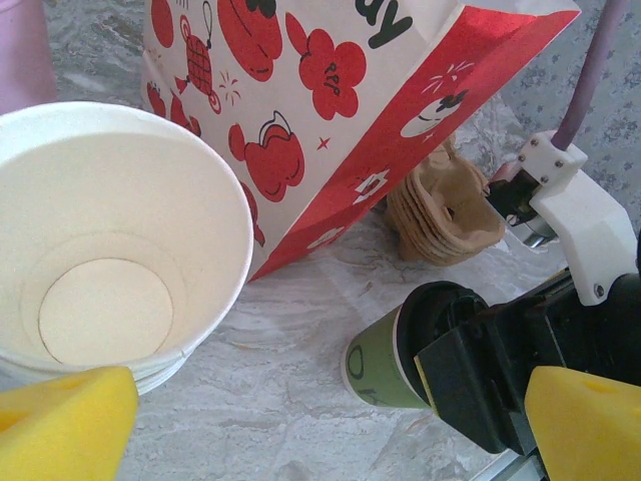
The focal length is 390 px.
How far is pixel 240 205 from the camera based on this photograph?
13.8 cm

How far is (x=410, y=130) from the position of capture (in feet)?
0.691

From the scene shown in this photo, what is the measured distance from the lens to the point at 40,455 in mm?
65

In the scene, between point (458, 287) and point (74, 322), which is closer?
point (74, 322)

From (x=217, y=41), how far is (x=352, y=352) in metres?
0.250

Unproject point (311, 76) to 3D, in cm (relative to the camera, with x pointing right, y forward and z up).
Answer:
(-0.6, 18.6, 7.8)

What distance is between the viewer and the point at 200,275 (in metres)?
0.177

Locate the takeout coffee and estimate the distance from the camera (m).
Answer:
(376, 366), 0.285 m

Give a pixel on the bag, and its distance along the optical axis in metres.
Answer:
(300, 120), 0.204 metres

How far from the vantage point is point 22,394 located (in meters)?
0.075

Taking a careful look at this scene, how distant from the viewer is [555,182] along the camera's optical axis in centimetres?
17.6

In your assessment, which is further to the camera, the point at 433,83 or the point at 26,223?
the point at 433,83

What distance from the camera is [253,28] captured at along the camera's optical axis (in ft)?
0.666

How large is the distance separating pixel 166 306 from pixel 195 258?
49 millimetres

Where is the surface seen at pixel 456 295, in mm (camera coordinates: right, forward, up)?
(88, 265, -36)

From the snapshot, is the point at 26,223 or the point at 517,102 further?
the point at 517,102

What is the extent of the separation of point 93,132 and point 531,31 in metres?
0.185

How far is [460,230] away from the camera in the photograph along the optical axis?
428mm

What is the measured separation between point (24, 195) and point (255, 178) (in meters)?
0.140
